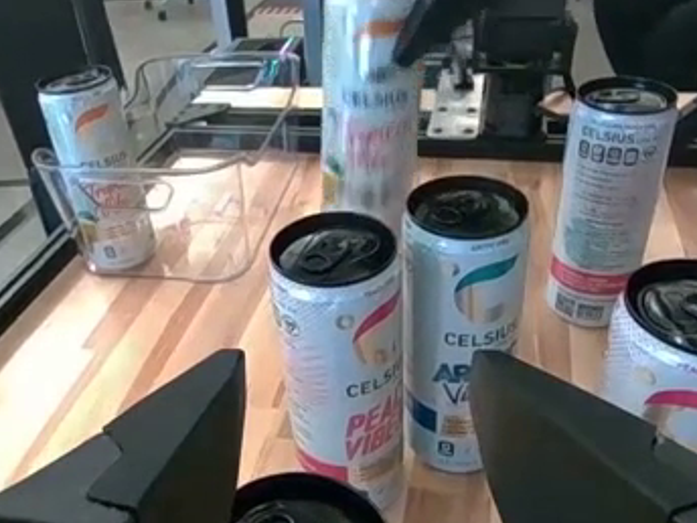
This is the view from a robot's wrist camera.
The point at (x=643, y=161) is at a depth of 0.38 meters.
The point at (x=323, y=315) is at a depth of 0.26 meters.
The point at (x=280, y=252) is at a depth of 0.28 meters.
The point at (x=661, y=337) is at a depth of 0.22 meters.
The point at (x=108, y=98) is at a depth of 0.45 meters.
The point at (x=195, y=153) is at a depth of 0.72 meters.
